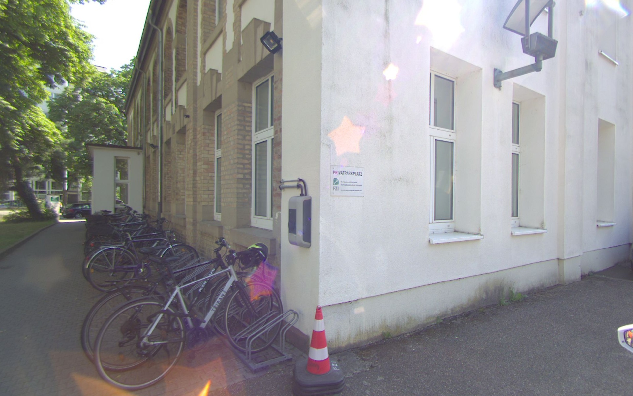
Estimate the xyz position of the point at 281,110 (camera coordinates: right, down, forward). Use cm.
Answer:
(-41, -95, 358)

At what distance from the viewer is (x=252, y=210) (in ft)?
17.1

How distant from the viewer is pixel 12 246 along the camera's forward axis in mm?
9937

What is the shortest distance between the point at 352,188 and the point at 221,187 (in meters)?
3.13

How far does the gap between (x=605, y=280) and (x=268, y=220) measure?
260 inches

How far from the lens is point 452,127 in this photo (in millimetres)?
4829

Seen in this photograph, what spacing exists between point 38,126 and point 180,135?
11.3 meters

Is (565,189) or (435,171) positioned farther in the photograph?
(565,189)

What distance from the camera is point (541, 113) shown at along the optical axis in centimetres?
573

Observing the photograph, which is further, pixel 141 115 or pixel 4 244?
pixel 141 115

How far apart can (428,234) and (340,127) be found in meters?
2.18

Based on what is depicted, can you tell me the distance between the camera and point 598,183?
314 inches

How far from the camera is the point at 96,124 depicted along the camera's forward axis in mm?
31951

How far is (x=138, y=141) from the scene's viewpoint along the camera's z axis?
1756 cm

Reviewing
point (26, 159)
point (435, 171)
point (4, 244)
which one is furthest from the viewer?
point (26, 159)

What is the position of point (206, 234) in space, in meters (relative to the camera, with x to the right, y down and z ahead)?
(-2.23, 0.64, 6.44)

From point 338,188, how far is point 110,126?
31.7 meters

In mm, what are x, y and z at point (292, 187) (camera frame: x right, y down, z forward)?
(-271, -129, 3380)

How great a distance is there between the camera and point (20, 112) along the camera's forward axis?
1528 centimetres

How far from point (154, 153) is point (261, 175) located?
320 inches

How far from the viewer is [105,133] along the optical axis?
1161 inches

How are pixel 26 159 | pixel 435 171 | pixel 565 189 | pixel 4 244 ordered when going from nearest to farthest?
pixel 435 171
pixel 565 189
pixel 4 244
pixel 26 159

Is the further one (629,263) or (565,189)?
(629,263)
